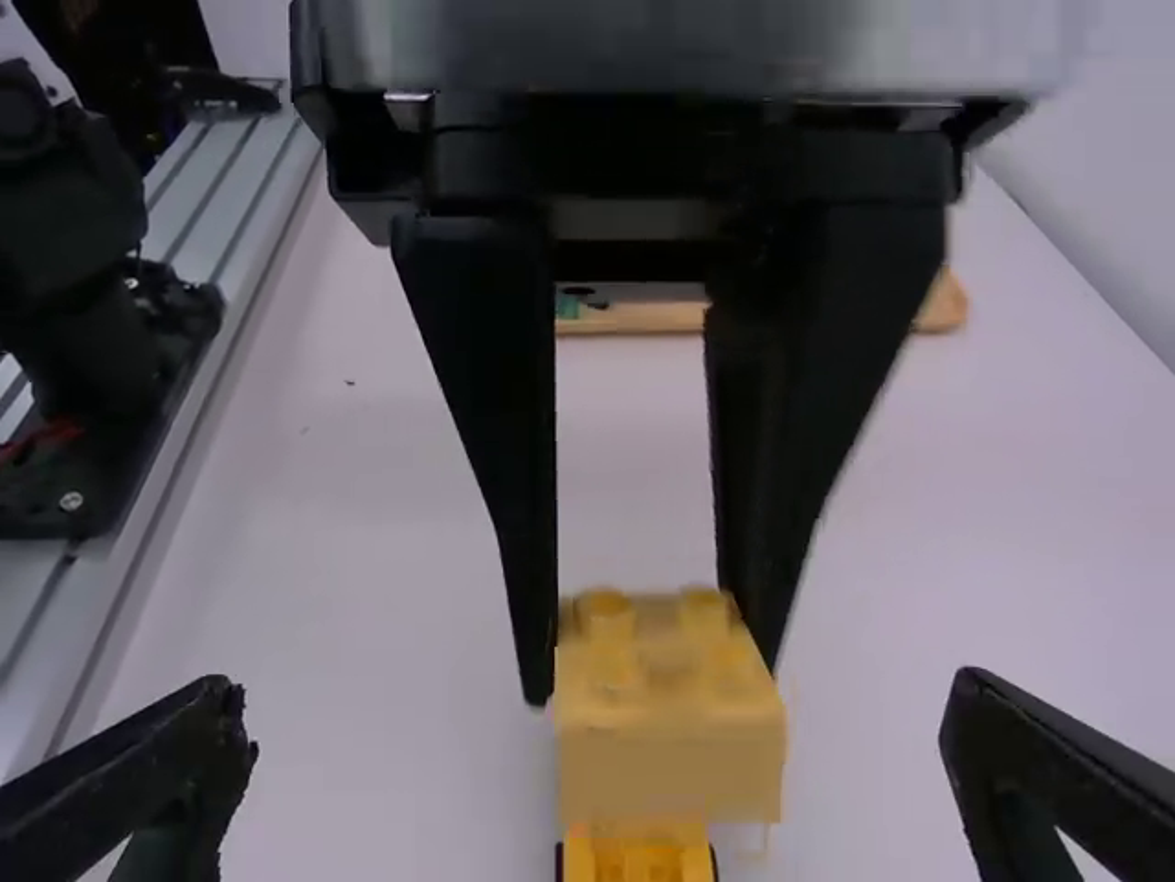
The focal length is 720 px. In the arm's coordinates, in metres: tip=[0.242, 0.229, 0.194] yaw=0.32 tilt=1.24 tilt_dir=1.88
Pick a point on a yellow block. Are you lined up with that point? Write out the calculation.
Yellow block: at (667, 706)
Going straight down, the gripper lands at: (593, 731)
Error right in the image ≈ 0.010 m
Error up in the image ≈ 0.003 m
Image right, in the arm's axes = (cos(yaw), sin(yaw)) = (cos(0.32), sin(0.32)) = (0.949, 0.315)
Image up, in the arm's axes = (-sin(yaw), cos(yaw)) = (-0.315, 0.949)
Move = error right × image right + error up × image up = 0.010 × (0.949, 0.315) + 0.003 × (-0.315, 0.949) = (0.009, 0.006) m
Target = tip + move = (0.242, 0.229) + (0.009, 0.006) = (0.251, 0.235) m
Length of the move = √(0.009² + 0.006²) = 0.011 m
Lined up (within 0.02 m)? 0.011 < 0.02, so yes
